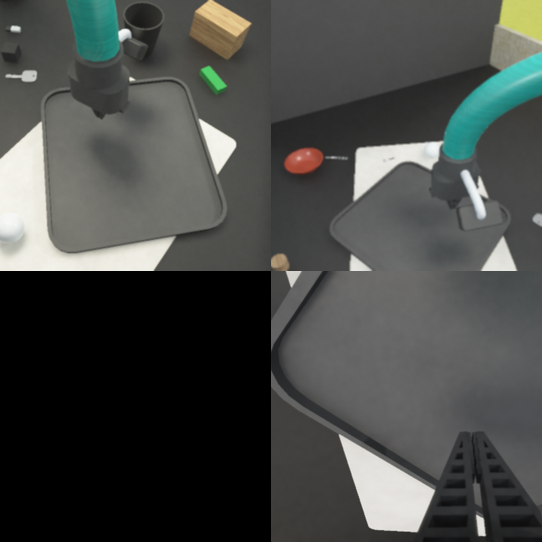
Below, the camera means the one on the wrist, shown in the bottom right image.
Q1. Is the surface at (423, 287) at a shallower depth than the tray at (495, 369)? Write 1 for yes and 0 for no.
A1. 1

Q2. Verify: the surface at (537, 457) has smaller depth from the camera than the surface at (406, 376). Write 1 for yes and 0 for no.
A2. 0

Q3. Give me the range from the camera to the surface at (410, 503). (Unit: inches)
A3. around 10.7 in

Q4. Of the surface at (303, 389) and the surface at (495, 324), which has the smaller depth?
A4. the surface at (495, 324)

Q5. Between the tray at (495, 369) and the surface at (410, 503), how far is it (inches)?
A5. around 8.2 in

Q6. Judge whether the surface at (361, 424) lies more than 4 in away from the camera. Write 1 for yes and 0 for no.
A6. 1

Q7. Give an estimate of the distance between the surface at (495, 324) and the surface at (406, 376). (Unit: inches)
A7. around 2.5 in

